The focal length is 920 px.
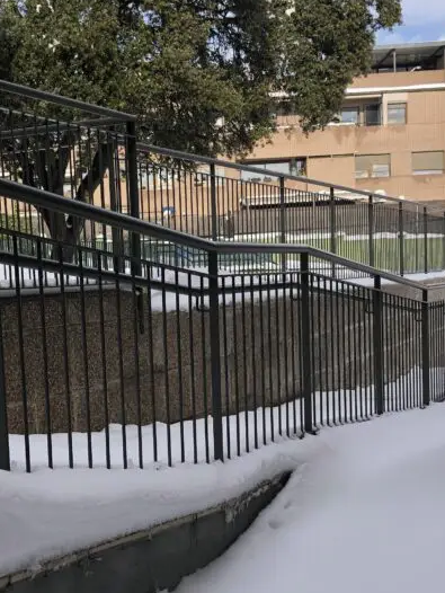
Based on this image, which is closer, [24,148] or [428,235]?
[24,148]

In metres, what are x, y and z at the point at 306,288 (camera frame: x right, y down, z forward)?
(0.50, -0.04, 5.63)

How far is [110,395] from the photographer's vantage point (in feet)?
20.5

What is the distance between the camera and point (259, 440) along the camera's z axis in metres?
5.34

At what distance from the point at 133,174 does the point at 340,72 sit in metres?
14.5

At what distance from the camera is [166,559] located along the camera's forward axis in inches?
147

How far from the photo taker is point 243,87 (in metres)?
18.6

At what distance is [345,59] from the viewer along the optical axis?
815 inches

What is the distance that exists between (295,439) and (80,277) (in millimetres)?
2002

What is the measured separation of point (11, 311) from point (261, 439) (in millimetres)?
1694

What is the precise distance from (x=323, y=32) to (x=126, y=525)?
723 inches

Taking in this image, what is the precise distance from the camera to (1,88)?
6.04 m

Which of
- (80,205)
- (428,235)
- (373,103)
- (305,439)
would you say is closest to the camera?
(80,205)

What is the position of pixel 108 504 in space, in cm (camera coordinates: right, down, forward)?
(-43, 79, 343)

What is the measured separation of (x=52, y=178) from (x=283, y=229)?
572 centimetres

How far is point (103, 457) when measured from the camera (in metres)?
4.38

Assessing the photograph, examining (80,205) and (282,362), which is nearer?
(80,205)

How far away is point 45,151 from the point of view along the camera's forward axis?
699 centimetres

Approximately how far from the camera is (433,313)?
10865mm

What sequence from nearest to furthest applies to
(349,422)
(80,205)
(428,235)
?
(80,205) < (349,422) < (428,235)

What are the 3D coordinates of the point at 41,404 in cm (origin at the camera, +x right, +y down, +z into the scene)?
(-111, 65, 556)

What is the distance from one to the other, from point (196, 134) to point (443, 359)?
26.8 ft
